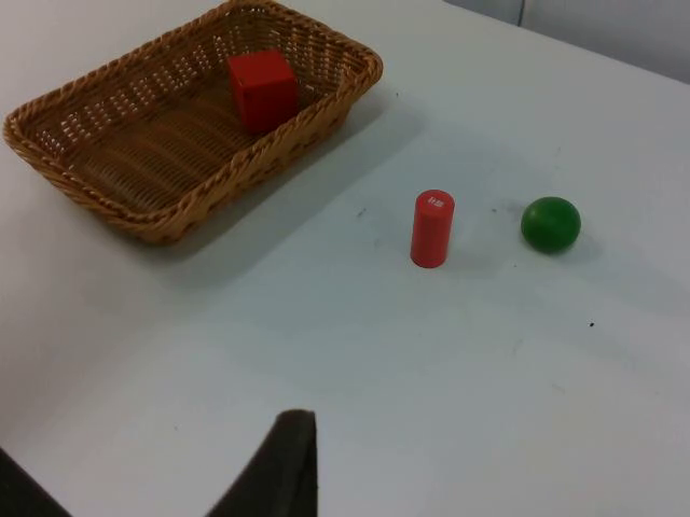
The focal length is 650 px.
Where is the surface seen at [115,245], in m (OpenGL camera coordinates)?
(-0.184, 0.026, -0.533)

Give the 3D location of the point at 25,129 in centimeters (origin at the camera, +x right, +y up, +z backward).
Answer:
(-26.1, 12.1, -54.5)

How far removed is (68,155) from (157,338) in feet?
0.703

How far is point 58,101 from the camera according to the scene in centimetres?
56.2

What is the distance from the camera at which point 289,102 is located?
0.590 metres

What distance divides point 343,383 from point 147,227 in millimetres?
177

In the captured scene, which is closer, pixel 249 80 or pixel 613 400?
pixel 613 400

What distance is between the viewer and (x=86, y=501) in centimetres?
39.4

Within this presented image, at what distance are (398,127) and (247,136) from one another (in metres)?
0.145

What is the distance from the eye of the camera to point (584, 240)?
1.758 feet

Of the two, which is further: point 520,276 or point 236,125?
point 236,125

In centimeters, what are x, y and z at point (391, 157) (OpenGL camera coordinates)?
(4.5, 11.0, -60.6)

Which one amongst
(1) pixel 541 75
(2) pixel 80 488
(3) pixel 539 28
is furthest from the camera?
(3) pixel 539 28

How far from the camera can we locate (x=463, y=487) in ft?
1.308

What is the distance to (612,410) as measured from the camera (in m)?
0.433

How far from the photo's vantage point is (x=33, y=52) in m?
0.720

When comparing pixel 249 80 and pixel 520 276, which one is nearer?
pixel 520 276

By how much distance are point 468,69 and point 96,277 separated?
0.437 meters

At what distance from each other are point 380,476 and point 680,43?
57.1cm

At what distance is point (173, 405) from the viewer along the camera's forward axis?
17.16 inches

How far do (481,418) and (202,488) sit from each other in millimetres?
181

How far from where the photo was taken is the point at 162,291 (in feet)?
1.645

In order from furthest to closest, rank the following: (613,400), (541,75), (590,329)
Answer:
(541,75), (590,329), (613,400)
